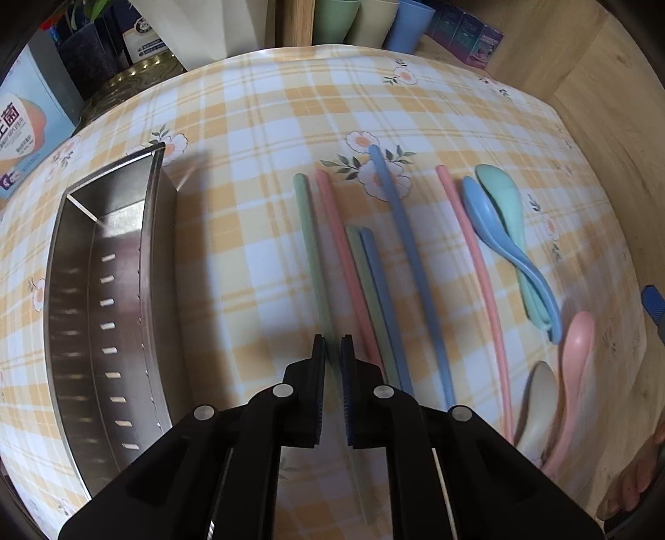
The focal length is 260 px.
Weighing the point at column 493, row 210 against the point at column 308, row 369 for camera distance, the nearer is the point at column 308, row 369.
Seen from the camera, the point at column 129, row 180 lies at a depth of 119 mm.
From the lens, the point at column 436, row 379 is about 130 mm away.
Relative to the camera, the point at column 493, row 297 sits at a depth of 149 mm.
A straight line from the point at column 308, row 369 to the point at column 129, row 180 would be 158 mm long.
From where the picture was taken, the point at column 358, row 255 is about 145 mm away.
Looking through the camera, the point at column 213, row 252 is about 137 mm away.
